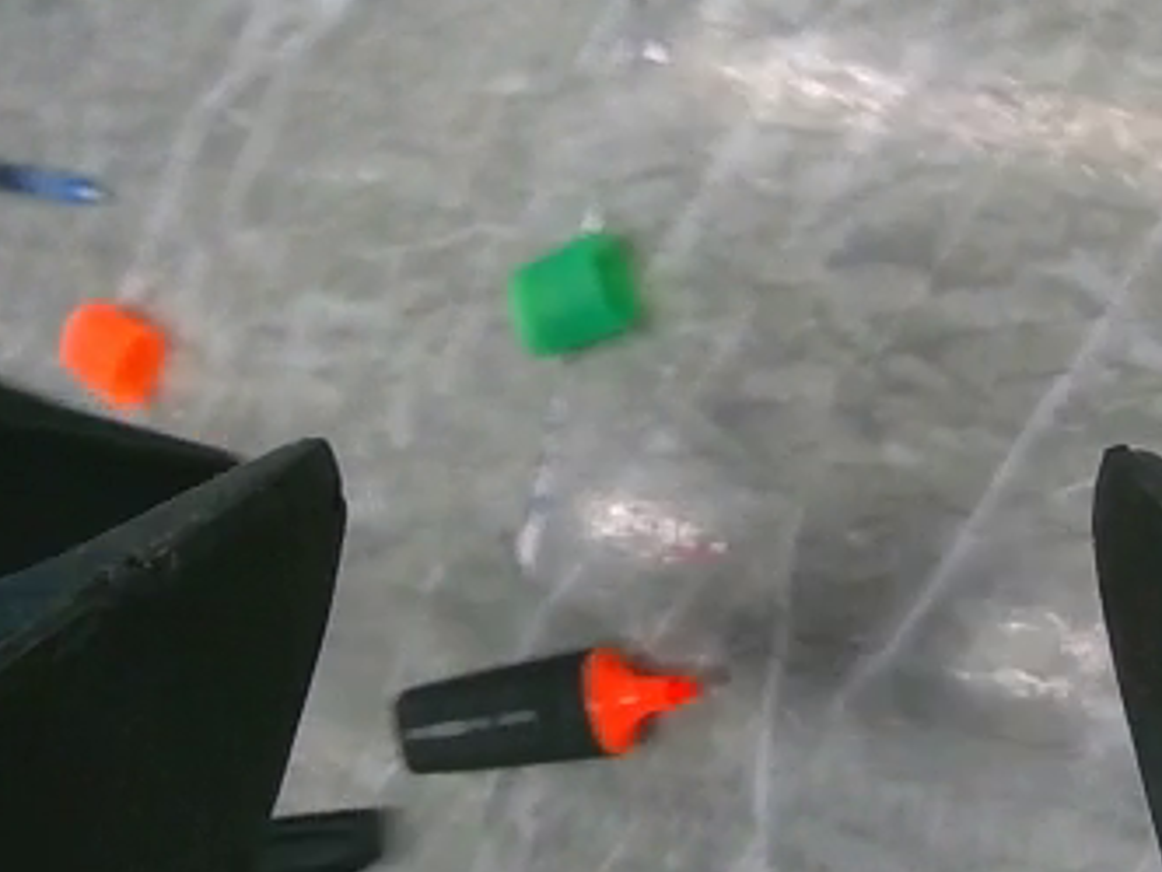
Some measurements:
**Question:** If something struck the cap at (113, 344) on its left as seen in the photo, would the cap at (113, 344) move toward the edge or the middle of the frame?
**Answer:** the middle

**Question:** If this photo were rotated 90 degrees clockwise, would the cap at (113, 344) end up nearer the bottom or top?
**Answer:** top

